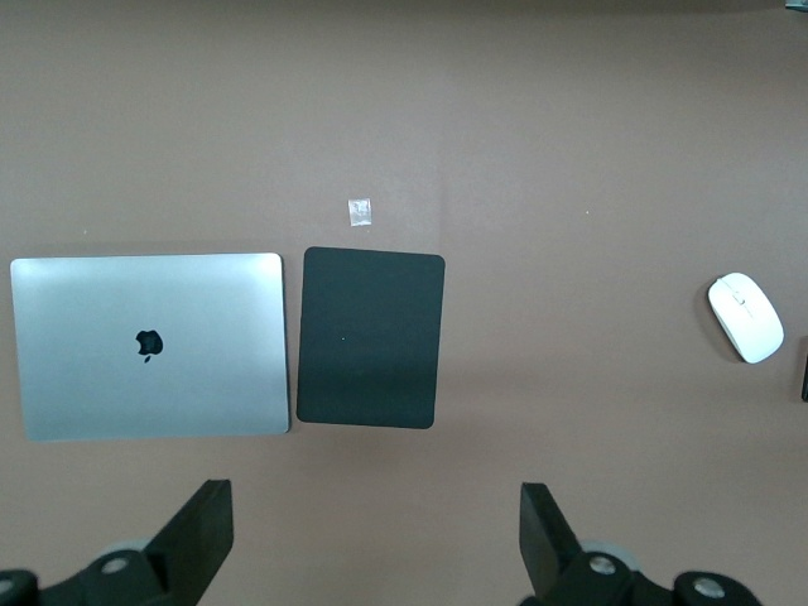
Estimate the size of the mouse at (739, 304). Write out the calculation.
Actual size ≈ 11.3 cm
Endpoints: (723, 276), (770, 356)
Size in pixels = √((770 - 723)² + (356 - 276)²) = 93 px
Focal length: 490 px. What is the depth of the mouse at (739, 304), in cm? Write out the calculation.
Depth = focal length × actual size / size in pixels = 490 × 11.3 / 93 = 59.5 cm
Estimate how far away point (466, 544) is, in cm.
60.3
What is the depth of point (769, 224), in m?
0.58
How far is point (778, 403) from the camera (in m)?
0.60
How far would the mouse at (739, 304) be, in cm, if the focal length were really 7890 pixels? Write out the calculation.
Depth = focal length × actual size / size in pixels = 7890 × 11.3 / 93 = 958.7 cm
